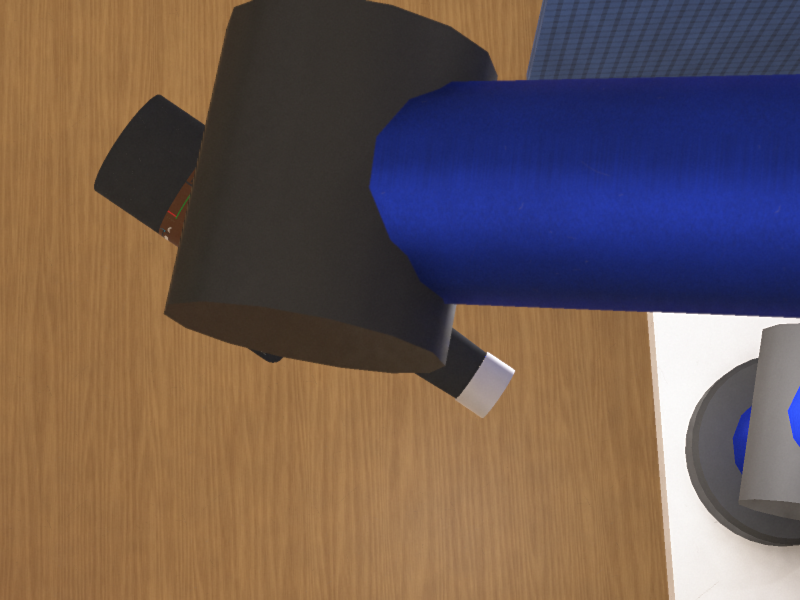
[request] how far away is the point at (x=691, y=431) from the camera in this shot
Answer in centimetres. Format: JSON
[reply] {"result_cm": 109.8}
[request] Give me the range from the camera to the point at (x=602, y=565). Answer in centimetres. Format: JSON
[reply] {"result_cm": 184.4}
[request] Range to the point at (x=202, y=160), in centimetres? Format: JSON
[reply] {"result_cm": 54.3}
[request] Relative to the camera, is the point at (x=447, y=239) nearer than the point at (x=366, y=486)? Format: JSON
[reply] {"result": true}
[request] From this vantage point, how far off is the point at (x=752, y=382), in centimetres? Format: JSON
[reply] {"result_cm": 109.6}
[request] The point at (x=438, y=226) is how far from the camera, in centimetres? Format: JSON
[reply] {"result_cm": 50.9}
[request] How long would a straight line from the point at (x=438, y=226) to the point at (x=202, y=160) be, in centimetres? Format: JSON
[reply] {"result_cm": 9.3}
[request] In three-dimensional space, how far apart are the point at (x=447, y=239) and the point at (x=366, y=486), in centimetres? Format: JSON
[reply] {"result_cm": 137.9}
